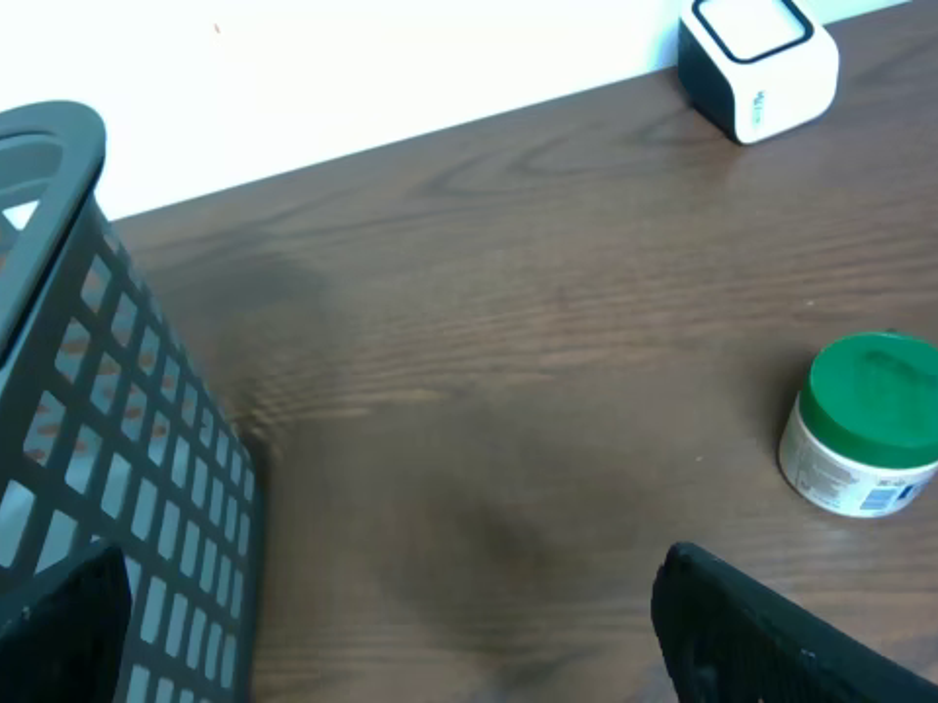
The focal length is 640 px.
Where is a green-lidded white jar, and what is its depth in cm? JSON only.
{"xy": [882, 416], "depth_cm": 29.4}
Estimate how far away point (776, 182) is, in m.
0.510
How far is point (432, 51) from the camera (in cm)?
63.6
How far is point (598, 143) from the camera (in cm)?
60.3
